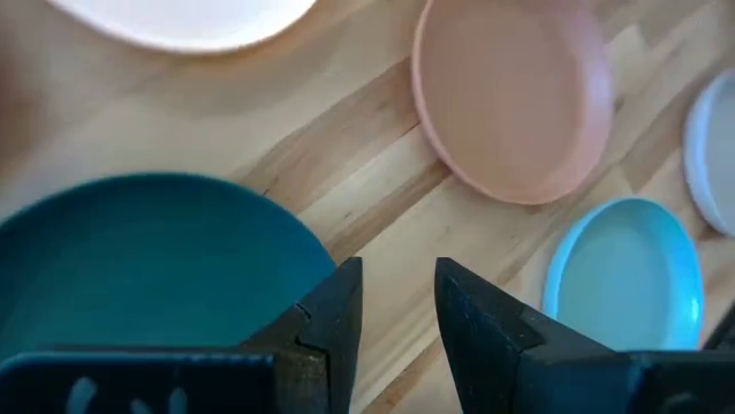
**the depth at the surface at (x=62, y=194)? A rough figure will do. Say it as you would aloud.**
one hundred seventy-six millimetres

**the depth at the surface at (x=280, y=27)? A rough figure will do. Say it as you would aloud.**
two hundred seventeen millimetres

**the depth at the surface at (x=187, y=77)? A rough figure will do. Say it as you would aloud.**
two hundred fifteen millimetres

